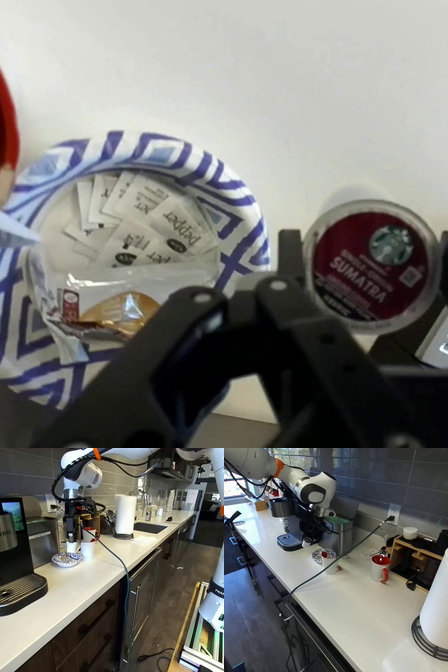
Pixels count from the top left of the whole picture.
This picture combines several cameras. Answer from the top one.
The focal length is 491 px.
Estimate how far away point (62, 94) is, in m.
0.24
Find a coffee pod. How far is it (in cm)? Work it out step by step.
Pixel: (369, 272)
Endpoints: (370, 199), (370, 335)
Size in the image = 335 − 199 = 136 px
Physical size ≈ 4.4 cm
Distance from the camera = focal length × physical size / size in the image = 491 × 4.4 / 136 = 15.9 cm
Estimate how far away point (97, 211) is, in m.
0.25
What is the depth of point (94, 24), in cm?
23.5
